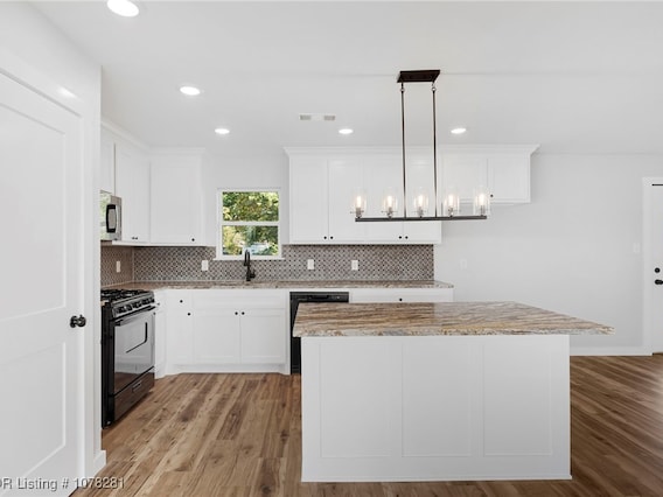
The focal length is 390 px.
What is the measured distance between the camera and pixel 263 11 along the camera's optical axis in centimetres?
178

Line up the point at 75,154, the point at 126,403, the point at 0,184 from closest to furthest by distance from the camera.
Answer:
the point at 0,184 < the point at 75,154 < the point at 126,403

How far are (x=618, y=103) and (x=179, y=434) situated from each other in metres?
4.06

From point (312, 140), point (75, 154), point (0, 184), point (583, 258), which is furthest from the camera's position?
point (583, 258)

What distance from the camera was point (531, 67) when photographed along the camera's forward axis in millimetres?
2414

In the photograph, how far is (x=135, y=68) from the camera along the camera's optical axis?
2315 millimetres

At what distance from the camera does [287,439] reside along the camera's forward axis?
2.62 metres

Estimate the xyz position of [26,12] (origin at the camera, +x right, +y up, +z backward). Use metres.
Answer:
(-1.36, 1.06, -1.68)

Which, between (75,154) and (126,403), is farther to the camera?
(126,403)

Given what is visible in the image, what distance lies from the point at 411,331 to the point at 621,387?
2867mm

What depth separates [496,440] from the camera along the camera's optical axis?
2.17 m

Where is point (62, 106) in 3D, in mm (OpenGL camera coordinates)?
(-1348, 709, -1895)

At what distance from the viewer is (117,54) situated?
2133mm

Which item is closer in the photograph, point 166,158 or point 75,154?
point 75,154

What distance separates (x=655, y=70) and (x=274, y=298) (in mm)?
3424

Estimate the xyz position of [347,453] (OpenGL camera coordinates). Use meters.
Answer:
(0.08, -1.12, -2.14)

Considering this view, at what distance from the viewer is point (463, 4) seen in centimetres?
178

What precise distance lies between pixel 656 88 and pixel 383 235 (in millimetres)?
2466

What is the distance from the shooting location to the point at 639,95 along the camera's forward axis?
114 inches

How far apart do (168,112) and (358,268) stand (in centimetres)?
263

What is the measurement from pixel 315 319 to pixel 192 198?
105 inches

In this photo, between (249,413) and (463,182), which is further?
(463,182)

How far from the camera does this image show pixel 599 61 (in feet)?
7.73
